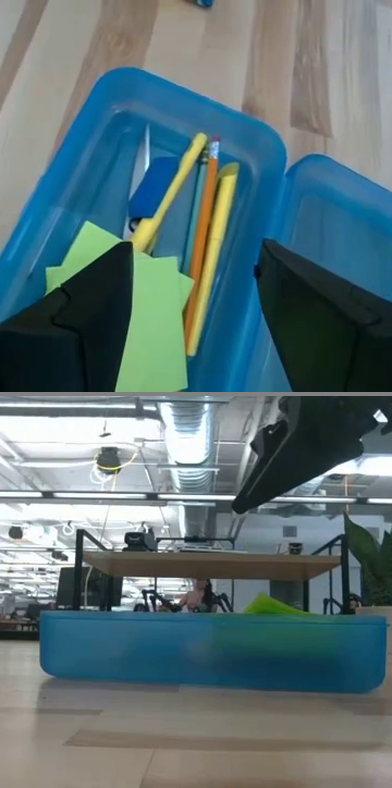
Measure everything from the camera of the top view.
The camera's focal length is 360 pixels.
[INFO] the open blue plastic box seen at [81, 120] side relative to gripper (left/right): left
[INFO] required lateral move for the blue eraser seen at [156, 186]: left
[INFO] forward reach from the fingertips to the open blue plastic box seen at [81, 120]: 5.3 inches
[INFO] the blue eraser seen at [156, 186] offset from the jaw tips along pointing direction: 5.3 inches
